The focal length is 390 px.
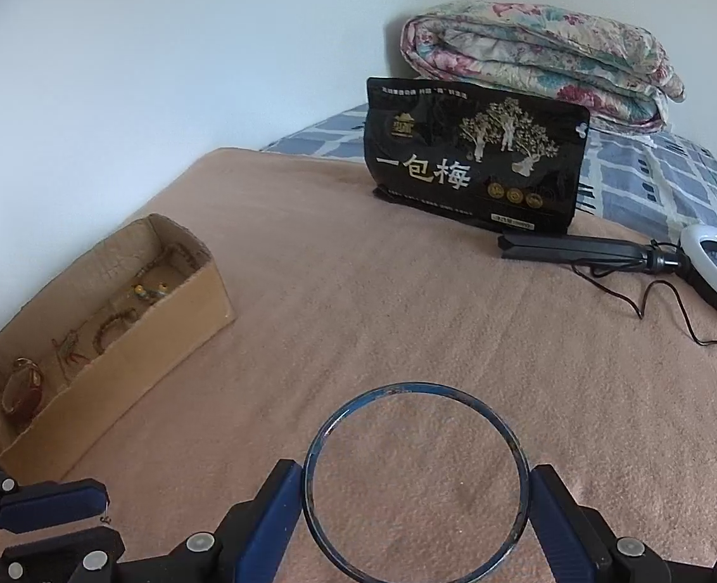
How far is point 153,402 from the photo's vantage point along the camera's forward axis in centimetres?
26.5

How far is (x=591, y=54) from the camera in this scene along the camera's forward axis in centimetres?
69.5

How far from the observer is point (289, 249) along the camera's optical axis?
397mm

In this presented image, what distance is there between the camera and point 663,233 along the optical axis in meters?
0.42

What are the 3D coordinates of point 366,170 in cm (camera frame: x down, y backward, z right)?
(-16.9, -52.7, 0.7)

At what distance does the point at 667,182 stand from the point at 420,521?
0.77m

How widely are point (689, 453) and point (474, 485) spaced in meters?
0.17

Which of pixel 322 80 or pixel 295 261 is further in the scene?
pixel 322 80

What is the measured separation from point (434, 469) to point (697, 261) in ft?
1.25

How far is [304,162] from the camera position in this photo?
1.863ft

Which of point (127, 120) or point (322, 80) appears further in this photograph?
point (322, 80)

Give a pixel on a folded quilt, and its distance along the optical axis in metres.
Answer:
[540, 66], 0.811 metres

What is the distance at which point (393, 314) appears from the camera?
1.020ft

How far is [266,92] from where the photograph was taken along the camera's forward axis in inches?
27.48

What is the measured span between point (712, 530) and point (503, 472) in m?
0.16

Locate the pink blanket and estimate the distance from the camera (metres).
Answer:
(408, 315), 0.308 metres

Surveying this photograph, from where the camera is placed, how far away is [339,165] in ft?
1.79

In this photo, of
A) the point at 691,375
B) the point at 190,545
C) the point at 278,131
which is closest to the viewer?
the point at 190,545

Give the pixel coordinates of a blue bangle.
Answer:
(414, 489)

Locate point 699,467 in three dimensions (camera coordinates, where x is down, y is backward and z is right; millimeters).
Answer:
(112, -171, 236)

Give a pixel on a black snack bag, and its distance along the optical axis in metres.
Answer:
(474, 167), 0.370 metres
